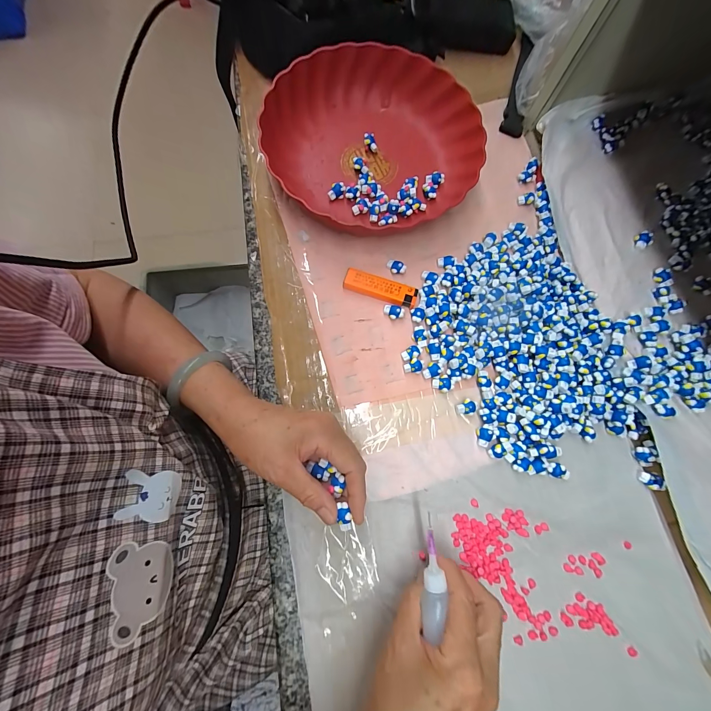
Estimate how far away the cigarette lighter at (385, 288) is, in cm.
33.2
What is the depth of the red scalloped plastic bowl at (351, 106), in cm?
35.6
